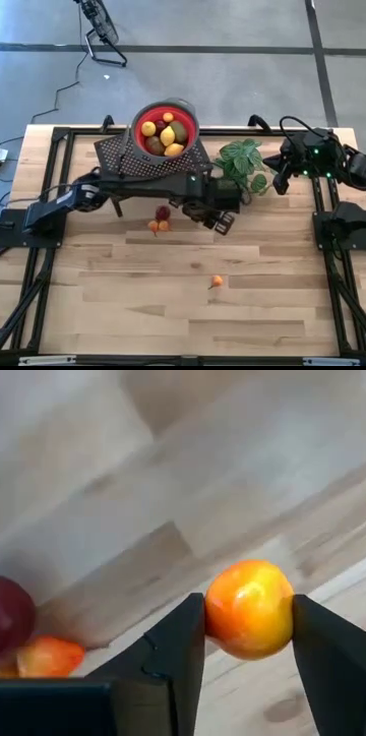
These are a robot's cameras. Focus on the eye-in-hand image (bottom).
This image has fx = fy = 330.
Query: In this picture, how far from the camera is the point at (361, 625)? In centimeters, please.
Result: 21.1 cm.
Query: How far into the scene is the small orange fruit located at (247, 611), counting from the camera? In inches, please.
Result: 3.6 in.
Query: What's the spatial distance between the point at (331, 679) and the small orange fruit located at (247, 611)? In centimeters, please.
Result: 2.9 cm.
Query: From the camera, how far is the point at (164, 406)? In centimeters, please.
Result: 19.1 cm.
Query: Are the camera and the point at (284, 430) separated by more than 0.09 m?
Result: Yes.
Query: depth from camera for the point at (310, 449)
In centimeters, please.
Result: 19.1 cm.
